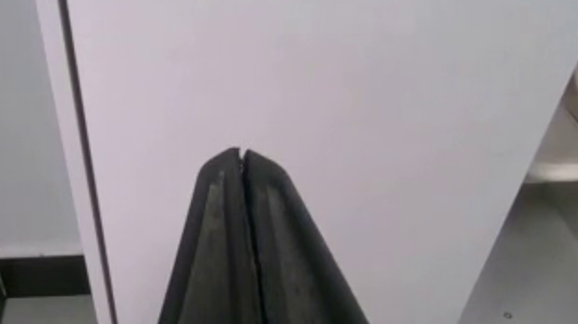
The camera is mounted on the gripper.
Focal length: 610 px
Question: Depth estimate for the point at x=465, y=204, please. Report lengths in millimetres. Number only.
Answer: 357

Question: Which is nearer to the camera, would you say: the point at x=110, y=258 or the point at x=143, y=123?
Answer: point at x=143, y=123

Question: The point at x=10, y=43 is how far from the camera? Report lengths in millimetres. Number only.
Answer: 528

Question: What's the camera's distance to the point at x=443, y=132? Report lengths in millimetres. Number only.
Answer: 321

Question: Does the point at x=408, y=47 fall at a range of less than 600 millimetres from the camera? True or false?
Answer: True

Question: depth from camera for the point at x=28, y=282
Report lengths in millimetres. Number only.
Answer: 701

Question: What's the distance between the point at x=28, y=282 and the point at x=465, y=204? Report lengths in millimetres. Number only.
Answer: 559

